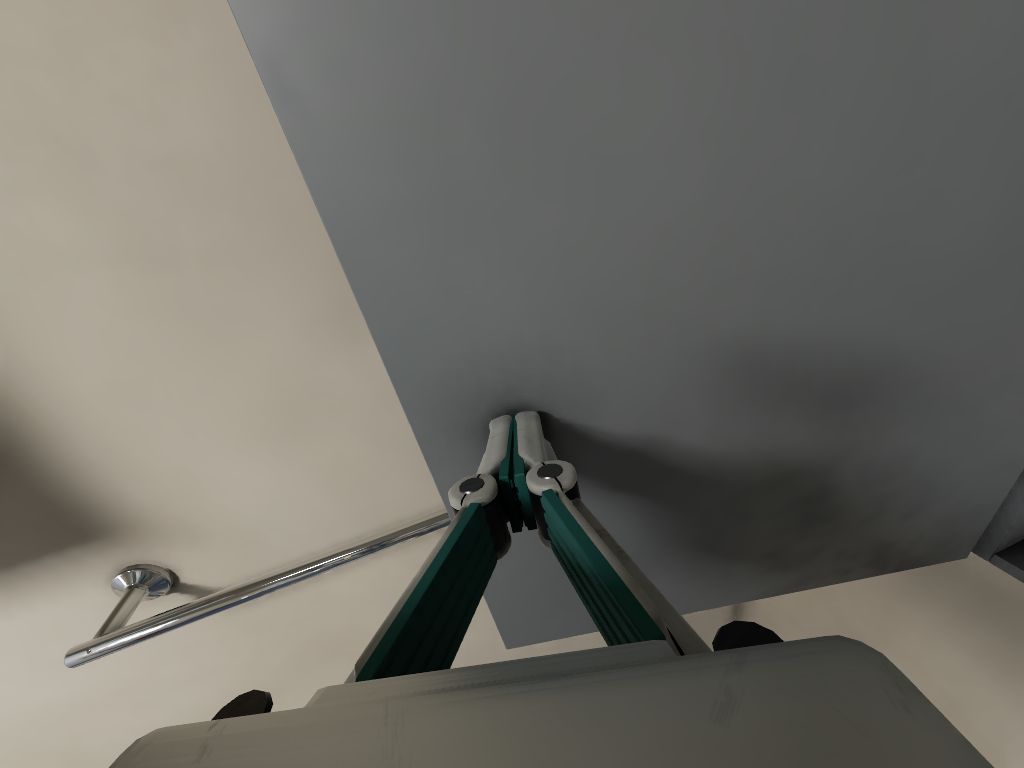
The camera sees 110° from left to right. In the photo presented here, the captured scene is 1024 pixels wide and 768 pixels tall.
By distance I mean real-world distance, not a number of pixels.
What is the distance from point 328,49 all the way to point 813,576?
1.339 feet

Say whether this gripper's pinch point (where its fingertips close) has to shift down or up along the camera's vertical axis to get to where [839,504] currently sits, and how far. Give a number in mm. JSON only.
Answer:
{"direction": "down", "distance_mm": 47}

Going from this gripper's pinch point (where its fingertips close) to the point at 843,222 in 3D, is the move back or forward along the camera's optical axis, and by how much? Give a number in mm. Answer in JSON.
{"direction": "back", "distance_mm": 21}

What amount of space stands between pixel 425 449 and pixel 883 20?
0.24 m

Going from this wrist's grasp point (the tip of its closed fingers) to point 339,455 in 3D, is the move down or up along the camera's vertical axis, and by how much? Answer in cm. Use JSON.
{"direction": "down", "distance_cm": 4.3}

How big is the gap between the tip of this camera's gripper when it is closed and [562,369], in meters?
0.04

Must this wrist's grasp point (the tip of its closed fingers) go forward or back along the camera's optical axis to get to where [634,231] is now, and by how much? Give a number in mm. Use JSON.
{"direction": "back", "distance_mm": 25}

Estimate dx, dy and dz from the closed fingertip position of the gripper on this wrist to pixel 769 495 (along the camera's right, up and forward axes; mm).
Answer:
(157, -39, 55)

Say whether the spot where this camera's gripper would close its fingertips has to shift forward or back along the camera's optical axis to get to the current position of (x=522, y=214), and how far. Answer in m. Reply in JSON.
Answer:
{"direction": "back", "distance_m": 0.031}

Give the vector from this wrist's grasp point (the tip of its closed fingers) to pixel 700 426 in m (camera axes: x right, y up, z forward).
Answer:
(0.098, 0.008, 0.025)

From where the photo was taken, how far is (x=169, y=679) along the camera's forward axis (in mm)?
438

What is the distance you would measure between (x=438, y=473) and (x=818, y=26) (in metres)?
0.23

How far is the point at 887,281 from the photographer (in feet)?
0.54

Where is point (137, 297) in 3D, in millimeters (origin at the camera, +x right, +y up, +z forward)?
(-283, 65, 274)

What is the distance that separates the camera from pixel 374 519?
421mm

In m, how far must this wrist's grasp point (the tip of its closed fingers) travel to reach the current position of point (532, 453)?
0.03

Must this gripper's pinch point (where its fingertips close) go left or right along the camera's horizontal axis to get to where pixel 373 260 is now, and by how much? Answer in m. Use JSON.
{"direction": "left", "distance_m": 0.058}

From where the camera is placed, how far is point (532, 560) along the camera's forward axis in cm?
23.7

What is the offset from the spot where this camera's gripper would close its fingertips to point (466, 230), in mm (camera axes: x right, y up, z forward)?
(-21, 90, -30)

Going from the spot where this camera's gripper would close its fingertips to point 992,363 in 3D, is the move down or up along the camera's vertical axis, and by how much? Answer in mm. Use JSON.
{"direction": "up", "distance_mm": 41}
